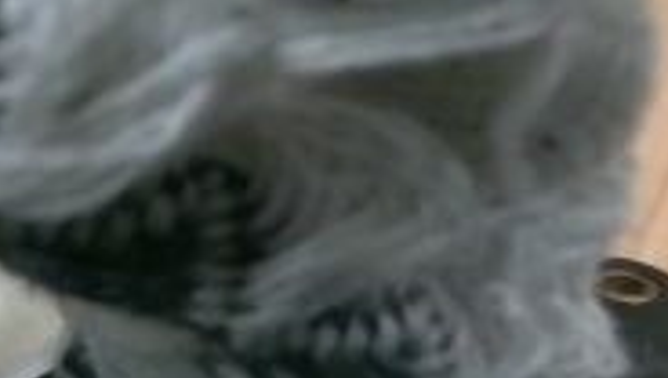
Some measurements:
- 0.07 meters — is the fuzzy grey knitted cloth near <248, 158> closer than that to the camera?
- yep
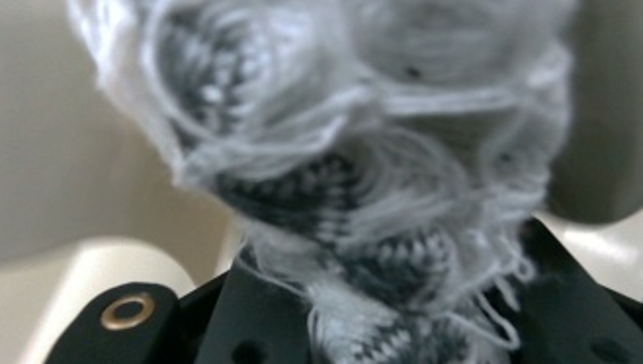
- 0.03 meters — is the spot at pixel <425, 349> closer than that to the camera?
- nope
